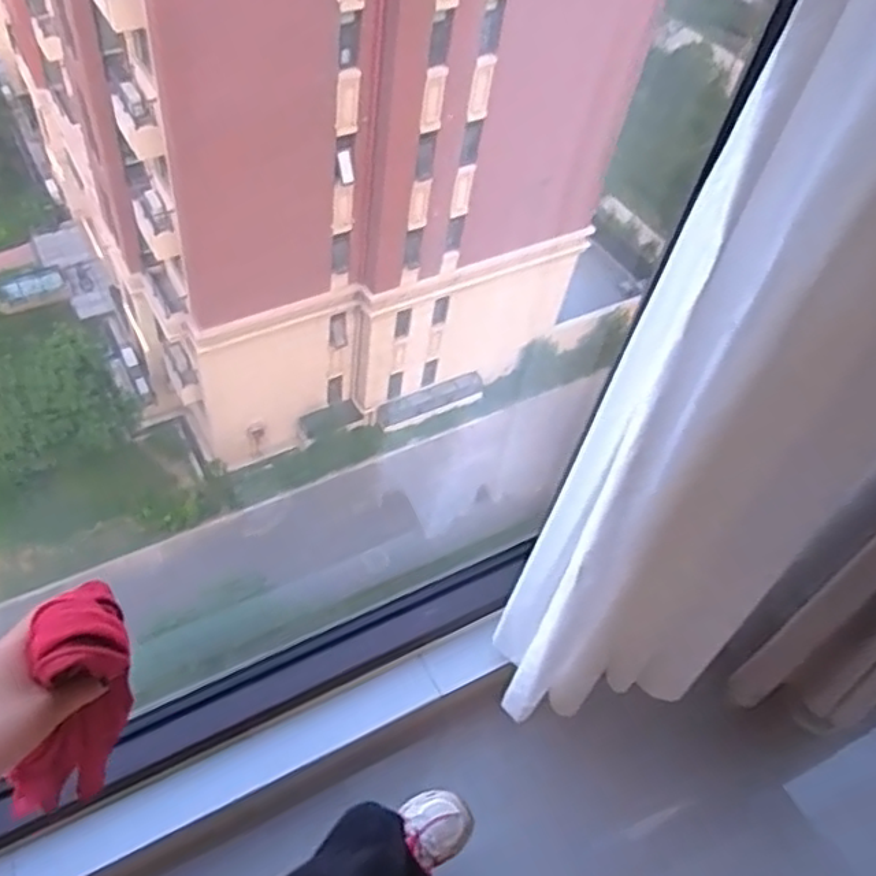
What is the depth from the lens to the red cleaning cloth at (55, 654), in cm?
52.3
